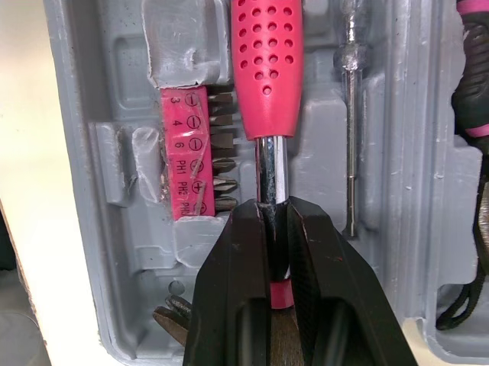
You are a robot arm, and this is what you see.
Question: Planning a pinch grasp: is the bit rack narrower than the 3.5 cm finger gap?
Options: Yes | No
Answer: Yes

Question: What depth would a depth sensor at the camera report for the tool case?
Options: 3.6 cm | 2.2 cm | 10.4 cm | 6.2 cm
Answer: 10.4 cm

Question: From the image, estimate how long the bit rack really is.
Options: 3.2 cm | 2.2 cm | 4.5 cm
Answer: 4.5 cm

